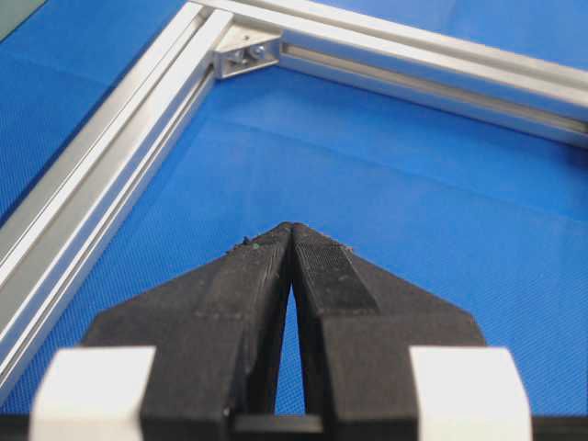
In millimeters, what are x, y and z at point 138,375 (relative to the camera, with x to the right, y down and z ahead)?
(-16, 18, 65)

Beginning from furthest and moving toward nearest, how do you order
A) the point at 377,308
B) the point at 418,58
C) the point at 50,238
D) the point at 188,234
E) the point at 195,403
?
the point at 418,58 > the point at 188,234 > the point at 50,238 > the point at 377,308 > the point at 195,403

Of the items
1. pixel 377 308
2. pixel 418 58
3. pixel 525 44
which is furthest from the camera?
pixel 525 44

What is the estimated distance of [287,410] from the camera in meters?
0.222

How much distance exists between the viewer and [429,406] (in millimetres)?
61

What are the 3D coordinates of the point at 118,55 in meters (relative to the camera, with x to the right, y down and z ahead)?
(-0.097, -0.095, 0.344)

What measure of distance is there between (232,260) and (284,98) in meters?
0.230

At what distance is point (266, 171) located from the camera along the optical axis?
0.297 metres

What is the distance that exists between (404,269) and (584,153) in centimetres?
13.6

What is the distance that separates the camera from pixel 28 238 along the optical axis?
240mm

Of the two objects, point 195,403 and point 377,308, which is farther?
point 377,308

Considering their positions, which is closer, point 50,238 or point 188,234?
point 50,238

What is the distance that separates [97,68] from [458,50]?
0.204 meters

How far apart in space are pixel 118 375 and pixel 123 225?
0.214 meters

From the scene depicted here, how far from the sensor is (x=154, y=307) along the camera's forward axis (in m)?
0.080

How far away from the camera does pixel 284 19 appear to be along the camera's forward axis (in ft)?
1.069

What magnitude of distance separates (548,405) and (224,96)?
0.221 metres

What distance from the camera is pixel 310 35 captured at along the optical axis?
1.052ft

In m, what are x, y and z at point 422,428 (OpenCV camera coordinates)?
(0.014, 0.022, 0.061)

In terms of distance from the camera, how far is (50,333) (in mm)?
237

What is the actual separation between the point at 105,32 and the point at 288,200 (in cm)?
16.9

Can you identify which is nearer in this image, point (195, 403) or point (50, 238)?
point (195, 403)

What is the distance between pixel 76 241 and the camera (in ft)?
0.804
